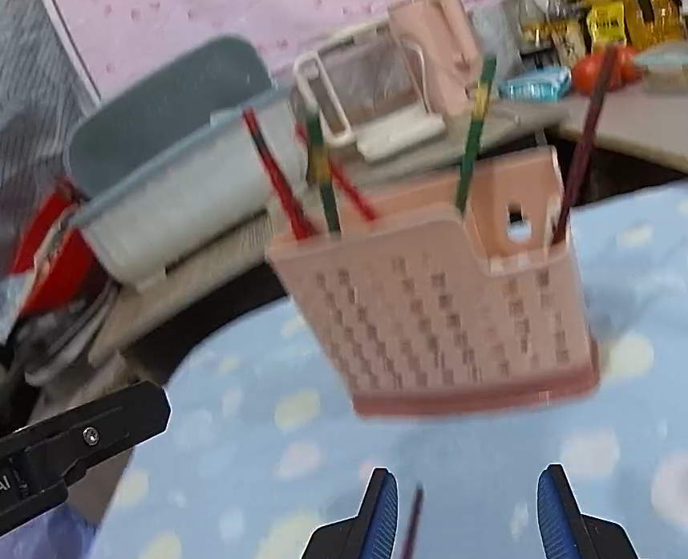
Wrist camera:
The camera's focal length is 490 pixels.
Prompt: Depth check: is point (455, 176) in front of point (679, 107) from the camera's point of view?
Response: Yes

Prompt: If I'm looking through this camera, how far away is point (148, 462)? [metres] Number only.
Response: 0.463

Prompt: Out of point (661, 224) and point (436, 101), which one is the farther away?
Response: point (436, 101)

